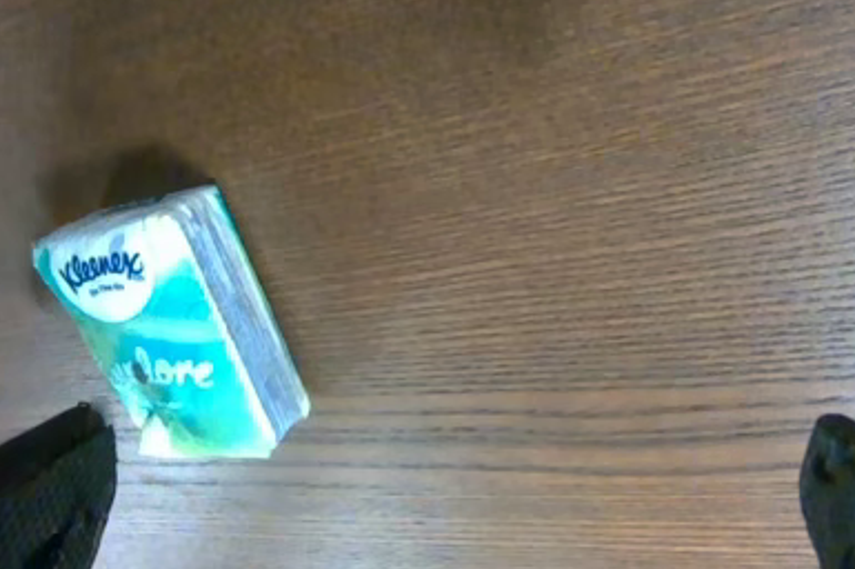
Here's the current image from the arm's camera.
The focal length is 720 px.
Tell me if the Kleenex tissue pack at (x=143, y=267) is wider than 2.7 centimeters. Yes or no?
yes
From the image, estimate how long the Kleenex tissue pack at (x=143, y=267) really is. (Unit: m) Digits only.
0.073
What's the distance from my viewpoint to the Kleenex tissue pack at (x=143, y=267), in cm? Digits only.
18.6
